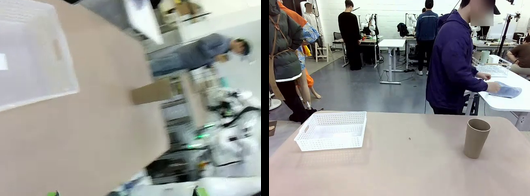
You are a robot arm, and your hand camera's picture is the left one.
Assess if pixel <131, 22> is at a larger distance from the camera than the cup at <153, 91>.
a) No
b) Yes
b) Yes
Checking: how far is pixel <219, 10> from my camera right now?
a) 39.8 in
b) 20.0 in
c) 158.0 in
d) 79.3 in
c) 158.0 in
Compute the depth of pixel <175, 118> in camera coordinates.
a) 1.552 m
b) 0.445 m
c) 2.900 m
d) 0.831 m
c) 2.900 m
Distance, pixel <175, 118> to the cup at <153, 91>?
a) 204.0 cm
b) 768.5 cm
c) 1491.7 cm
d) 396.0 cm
a) 204.0 cm
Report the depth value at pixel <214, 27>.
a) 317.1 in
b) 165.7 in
b) 165.7 in
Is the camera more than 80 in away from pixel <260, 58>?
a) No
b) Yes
b) Yes
